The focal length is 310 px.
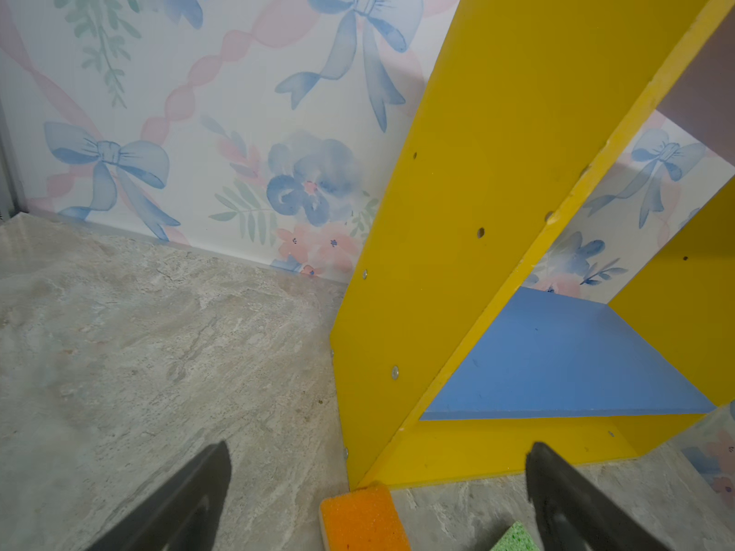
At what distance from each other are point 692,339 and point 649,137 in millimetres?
315

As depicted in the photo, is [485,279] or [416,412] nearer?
[485,279]

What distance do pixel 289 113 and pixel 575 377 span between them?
0.479 m

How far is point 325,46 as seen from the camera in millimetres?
401

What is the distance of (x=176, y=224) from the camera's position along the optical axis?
50.5cm

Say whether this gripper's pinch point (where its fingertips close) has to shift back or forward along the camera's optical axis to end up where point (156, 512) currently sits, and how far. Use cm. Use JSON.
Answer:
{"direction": "back", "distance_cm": 2.7}

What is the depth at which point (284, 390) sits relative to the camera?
368mm

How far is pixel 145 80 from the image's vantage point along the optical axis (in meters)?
0.401

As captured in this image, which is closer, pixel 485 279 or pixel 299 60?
pixel 485 279

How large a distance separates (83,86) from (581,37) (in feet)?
1.733

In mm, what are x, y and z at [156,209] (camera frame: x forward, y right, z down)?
(489, -324, -94)

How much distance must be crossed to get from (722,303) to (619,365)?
0.536 ft

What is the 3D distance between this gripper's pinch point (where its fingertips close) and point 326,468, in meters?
0.266

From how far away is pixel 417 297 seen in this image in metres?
0.247

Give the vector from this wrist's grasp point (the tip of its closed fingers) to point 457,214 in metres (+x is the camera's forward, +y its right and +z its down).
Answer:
(0.123, 0.061, -0.093)

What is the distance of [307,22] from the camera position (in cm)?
38.6

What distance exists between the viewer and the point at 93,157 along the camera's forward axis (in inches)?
17.39

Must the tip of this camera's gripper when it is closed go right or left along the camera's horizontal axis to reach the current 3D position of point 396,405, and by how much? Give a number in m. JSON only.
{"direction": "right", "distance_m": 0.022}

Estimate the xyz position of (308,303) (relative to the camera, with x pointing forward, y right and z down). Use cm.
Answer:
(49.7, -9.3, 4.3)

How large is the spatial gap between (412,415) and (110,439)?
266mm

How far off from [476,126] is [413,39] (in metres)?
0.276

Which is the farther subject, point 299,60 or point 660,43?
point 299,60

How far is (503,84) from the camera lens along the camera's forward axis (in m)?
0.192

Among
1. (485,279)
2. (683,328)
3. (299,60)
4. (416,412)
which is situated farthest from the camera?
(683,328)

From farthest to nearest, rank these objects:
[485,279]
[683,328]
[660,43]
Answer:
[683,328]
[485,279]
[660,43]

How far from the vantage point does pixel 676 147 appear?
0.523 metres

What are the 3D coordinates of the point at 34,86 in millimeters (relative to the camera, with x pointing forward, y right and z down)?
(392, -402, -214)
